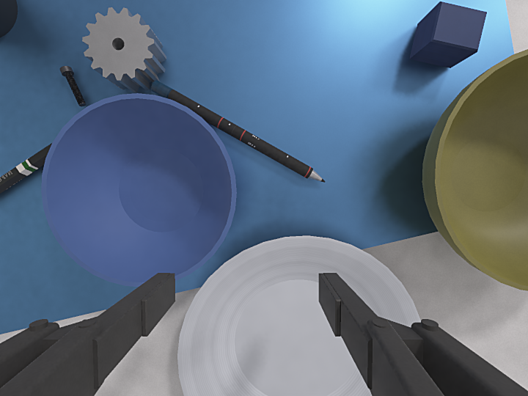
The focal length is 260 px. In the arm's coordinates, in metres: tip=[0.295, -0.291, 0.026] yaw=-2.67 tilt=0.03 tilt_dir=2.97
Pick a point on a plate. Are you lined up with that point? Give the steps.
Plate: at (281, 321)
Going straight down, the gripper lands at: (250, 260)
Offset right in the image ≈ 0.024 m
Offset up in the image ≈ -0.054 m
Image right, in the arm's axes = (cos(yaw), sin(yaw)) = (cos(-2.67), sin(-2.67)) = (-0.891, -0.454)
Image up, in the arm's axes = (-sin(yaw), cos(yaw)) = (0.454, -0.891)
Move = offset right × image right + offset up × image up = 0.024 × (-0.891, -0.454) + (-0.054) × (0.454, -0.891) = (-0.046, 0.037) m
New position = tip + move = (0.295, -0.291) + (-0.046, 0.037) = (0.249, -0.254) m
Length of the move = √((-0.046)² + 0.037²) = 0.059 m
Lined up (within 0.02 m)? 0.059 ≥ 0.02, so no
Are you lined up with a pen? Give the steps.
Pen: at (237, 132)
Going straight down, the gripper lands at: (250, 260)
Offset right in the image ≈ -0.009 m
Offset up in the image ≈ 0.092 m
Image right, in the arm's axes = (cos(yaw), sin(yaw)) = (cos(-2.67), sin(-2.67)) = (-0.891, -0.454)
Image up, in the arm's axes = (-sin(yaw), cos(yaw)) = (0.454, -0.891)
Move = offset right × image right + offset up × image up = -0.009 × (-0.891, -0.454) + 0.092 × (0.454, -0.891) = (0.050, -0.078) m
New position = tip + move = (0.295, -0.291) + (0.050, -0.078) = (0.345, -0.369) m
Length of the move = √(0.050² + (-0.078)²) = 0.093 m
Lined up (within 0.02 m)? 0.093 ≥ 0.02, so no
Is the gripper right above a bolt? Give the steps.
Bolt: at (72, 84)
Going straight down, the gripper lands at: (250, 260)
Offset right in the image ≈ -0.128 m
Offset up in the image ≈ 0.127 m
Image right, in the arm's axes = (cos(yaw), sin(yaw)) = (cos(-2.67), sin(-2.67)) = (-0.891, -0.454)
Image up, in the arm's axes = (-sin(yaw), cos(yaw)) = (0.454, -0.891)
Move = offset right × image right + offset up × image up = -0.128 × (-0.891, -0.454) + 0.127 × (0.454, -0.891) = (0.172, -0.055) m
New position = tip + move = (0.295, -0.291) + (0.172, -0.055) = (0.467, -0.346) m
Length of the move = √(0.172² + (-0.055)²) = 0.181 m
Lined up (within 0.02 m)? 0.181 ≥ 0.02, so no
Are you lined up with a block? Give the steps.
Block: at (448, 34)
Going straight down, the gripper lands at: (250, 260)
Offset right in the image ≈ 0.133 m
Offset up in the image ≈ 0.152 m
Image right, in the arm's axes = (cos(yaw), sin(yaw)) = (cos(-2.67), sin(-2.67)) = (-0.891, -0.454)
Image up, in the arm's axes = (-sin(yaw), cos(yaw)) = (0.454, -0.891)
Move = offset right × image right + offset up × image up = 0.133 × (-0.891, -0.454) + 0.152 × (0.454, -0.891) = (-0.049, -0.196) m
New position = tip + move = (0.295, -0.291) + (-0.049, -0.196) = (0.246, -0.487) m
Length of the move = √((-0.049)² + (-0.196)²) = 0.202 m
Lined up (within 0.02 m)? 0.202 ≥ 0.02, so no
